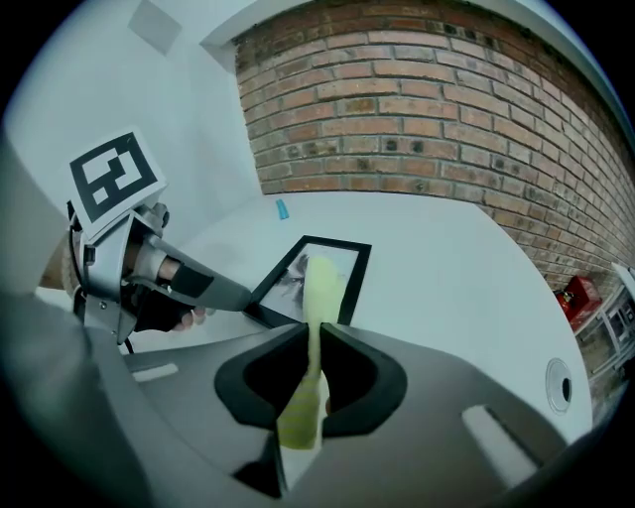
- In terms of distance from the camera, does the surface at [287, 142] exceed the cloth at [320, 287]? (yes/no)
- yes
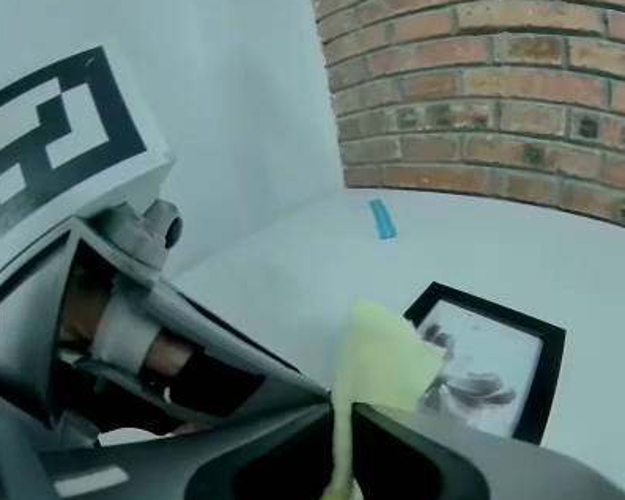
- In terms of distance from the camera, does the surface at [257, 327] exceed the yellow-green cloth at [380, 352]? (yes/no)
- yes
